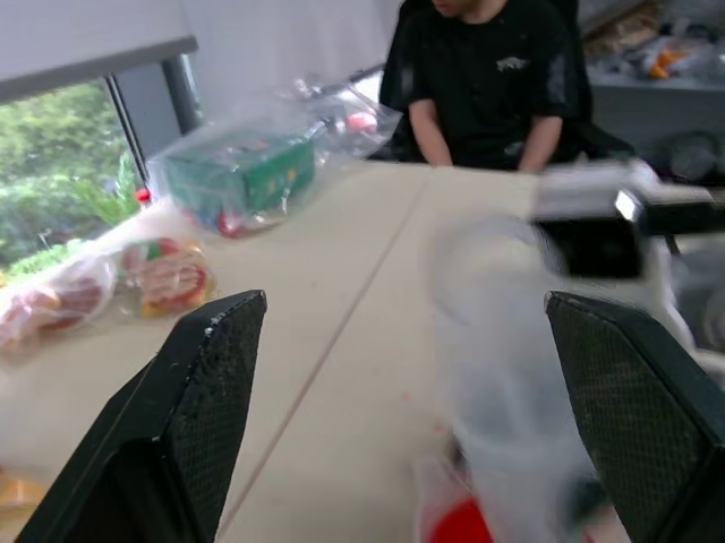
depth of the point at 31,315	43.5 cm
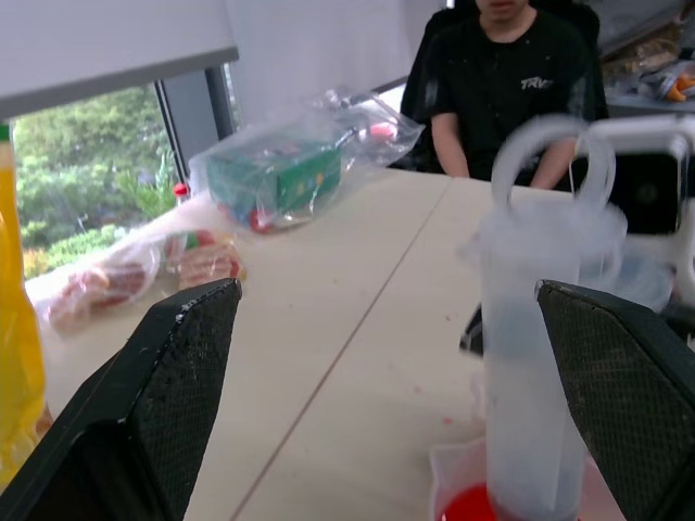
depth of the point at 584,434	8.1 cm
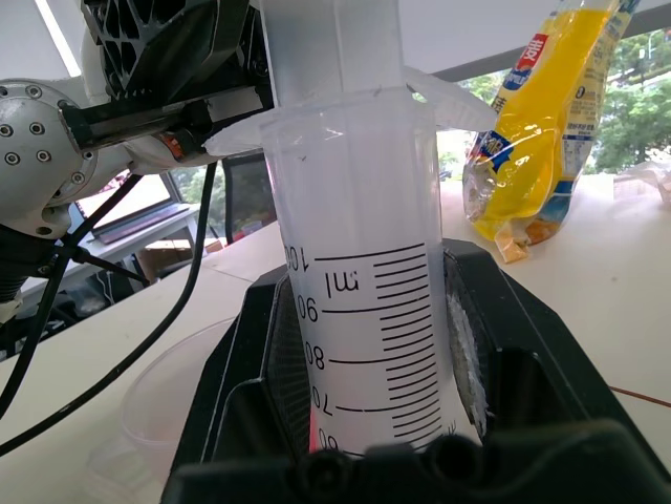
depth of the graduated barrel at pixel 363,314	7.5 cm
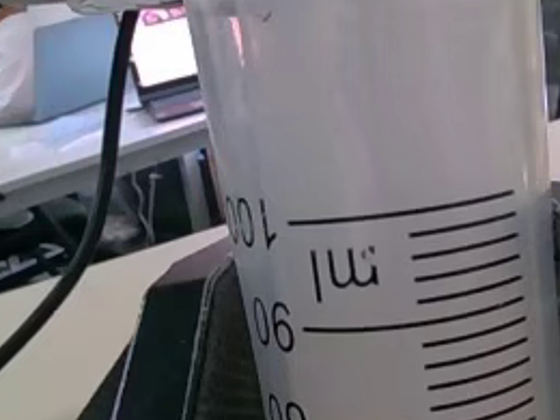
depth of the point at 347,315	7.7 cm
